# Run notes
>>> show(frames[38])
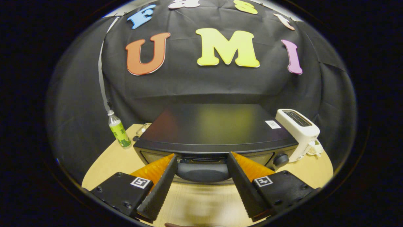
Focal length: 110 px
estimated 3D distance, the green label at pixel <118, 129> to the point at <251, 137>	0.47 m
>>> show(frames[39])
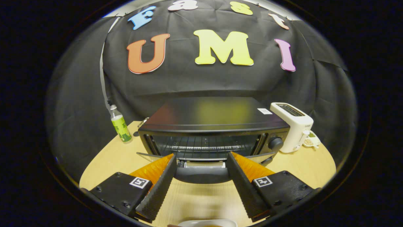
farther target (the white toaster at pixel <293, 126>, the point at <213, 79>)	the point at <213, 79>
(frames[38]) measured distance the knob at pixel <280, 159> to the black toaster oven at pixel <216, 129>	0.16 m
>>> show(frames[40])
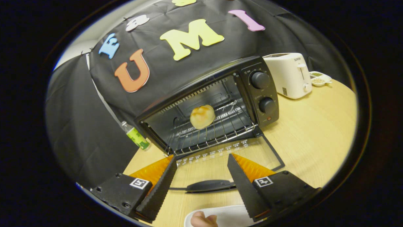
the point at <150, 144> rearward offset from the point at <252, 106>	0.28 m
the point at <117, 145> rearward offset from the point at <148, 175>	0.56 m
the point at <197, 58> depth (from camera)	0.57 m
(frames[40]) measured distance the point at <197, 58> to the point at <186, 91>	0.51 m
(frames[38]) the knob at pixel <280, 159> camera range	0.15 m
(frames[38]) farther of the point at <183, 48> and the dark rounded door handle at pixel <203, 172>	the point at <183, 48>
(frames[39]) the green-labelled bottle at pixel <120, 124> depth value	0.37 m
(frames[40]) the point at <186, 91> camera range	0.20 m
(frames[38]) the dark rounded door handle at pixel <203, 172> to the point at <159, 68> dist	0.61 m
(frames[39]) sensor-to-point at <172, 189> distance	0.22 m
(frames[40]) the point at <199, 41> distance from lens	0.54 m
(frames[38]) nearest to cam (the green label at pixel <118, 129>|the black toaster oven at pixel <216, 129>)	the black toaster oven
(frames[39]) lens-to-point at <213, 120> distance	0.21 m
